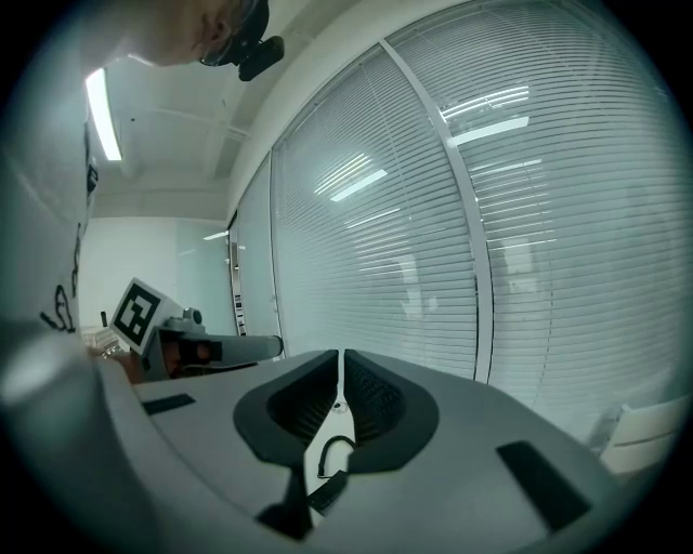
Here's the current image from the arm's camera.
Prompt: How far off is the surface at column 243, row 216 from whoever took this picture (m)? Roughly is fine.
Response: 1.64m, roughly.

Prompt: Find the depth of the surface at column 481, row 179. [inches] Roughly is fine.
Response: That's 12in.

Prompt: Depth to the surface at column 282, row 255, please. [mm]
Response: Estimated at 966mm.

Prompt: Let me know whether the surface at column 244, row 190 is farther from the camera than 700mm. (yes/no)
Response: yes

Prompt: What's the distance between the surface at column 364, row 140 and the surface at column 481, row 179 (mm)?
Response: Somewhere around 454mm.

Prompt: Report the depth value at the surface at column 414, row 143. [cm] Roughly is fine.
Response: Looks like 42cm.

